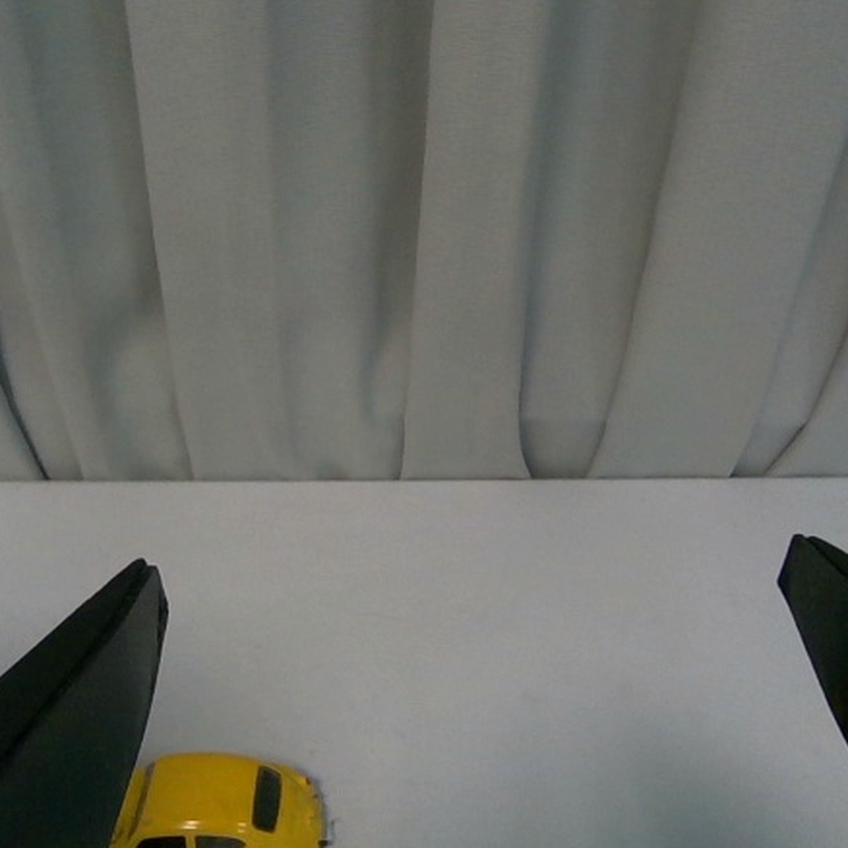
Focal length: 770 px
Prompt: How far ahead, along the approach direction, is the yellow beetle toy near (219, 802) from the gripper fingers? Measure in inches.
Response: Roughly 4.3 inches.

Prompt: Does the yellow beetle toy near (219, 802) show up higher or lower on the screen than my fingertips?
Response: The yellow beetle toy near (219, 802) is lower in the picture.

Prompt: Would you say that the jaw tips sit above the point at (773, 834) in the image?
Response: Yes.

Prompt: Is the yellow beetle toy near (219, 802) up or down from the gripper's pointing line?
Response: It's down in the gripper's frame.

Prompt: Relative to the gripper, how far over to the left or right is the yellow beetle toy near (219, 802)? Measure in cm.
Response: Looks like 7.3 centimeters to the left.

